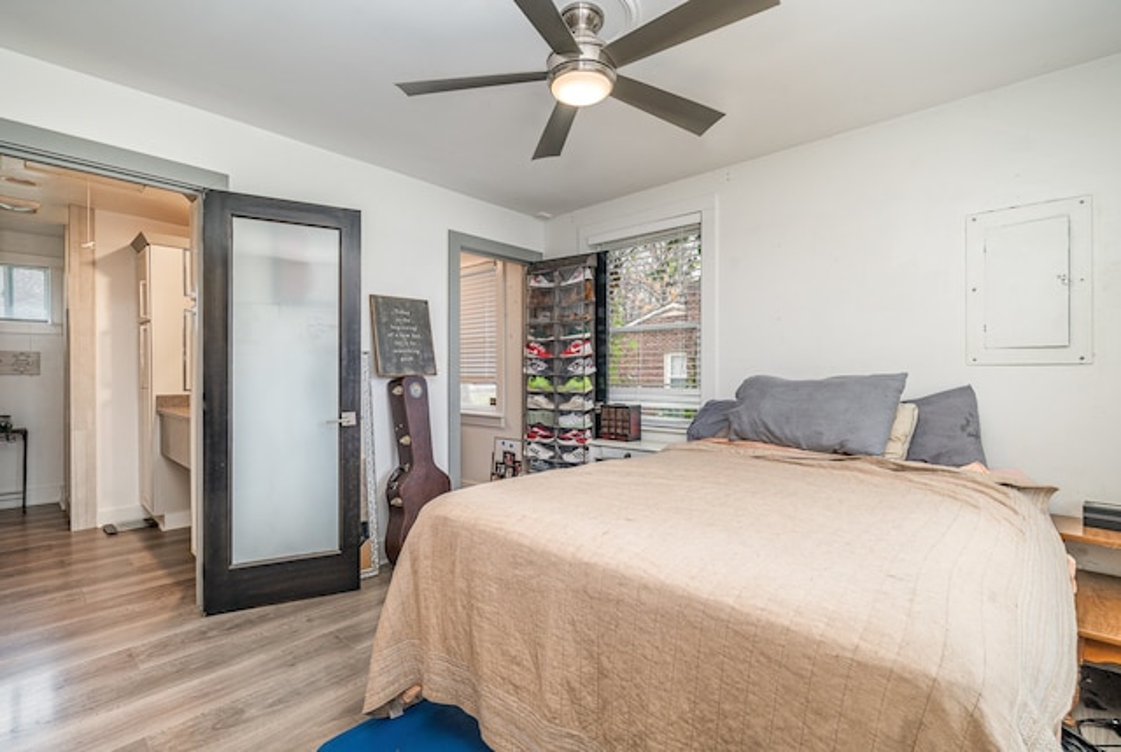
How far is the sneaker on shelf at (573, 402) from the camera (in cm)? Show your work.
Endpoints: (559, 403), (593, 403)
Real size ≈ 27.5 cm
Apparent size = 593 − 559 = 34 px
Focal length ≈ 520 px
Depth = focal length × real size ÷ apparent size = 520 × 27.5 ÷ 34 = 420.6 cm
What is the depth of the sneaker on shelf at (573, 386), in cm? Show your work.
Endpoints: (558, 386), (593, 385)
Real size ≈ 27.8 cm
Apparent size = √((593 − 558)² + (386 − 385)²) = 35 px
Depth = focal length × real size ÷ apparent size = 520 × 27.8 ÷ 35 = 413.0 cm
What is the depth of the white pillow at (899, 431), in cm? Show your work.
Endpoints: (911, 402), (893, 460)
Real size ≈ 28.2 cm
Apparent size = √((911 − 893)² + (460 − 402)²) = 61 px
Depth = focal length × real size ÷ apparent size = 520 × 28.2 ÷ 61 = 240.4 cm
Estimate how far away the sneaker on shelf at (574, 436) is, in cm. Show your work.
Endpoints: (558, 437), (591, 437)
Real size ≈ 25.7 cm
Apparent size = 591 − 558 = 33 px
Depth = focal length × real size ÷ apparent size = 520 × 25.7 ÷ 33 = 405.0 cm
